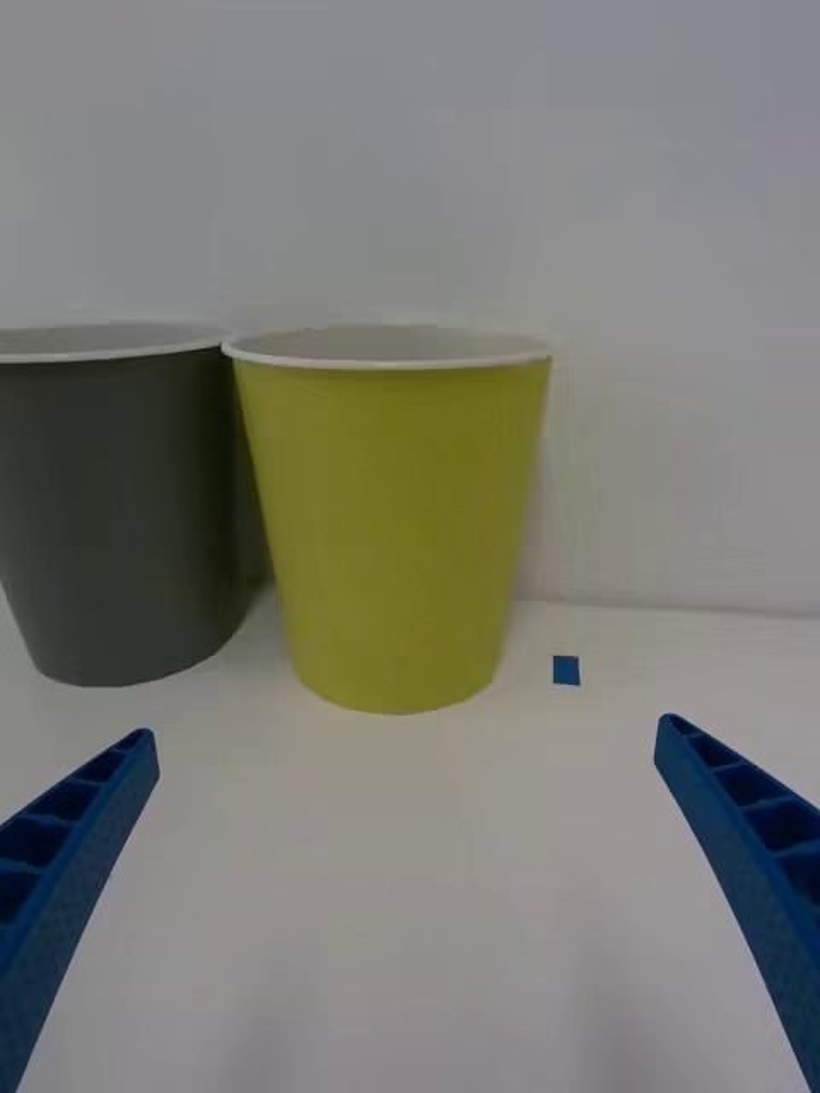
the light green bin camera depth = 371 mm.
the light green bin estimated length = 284 mm.
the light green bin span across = 162 mm.
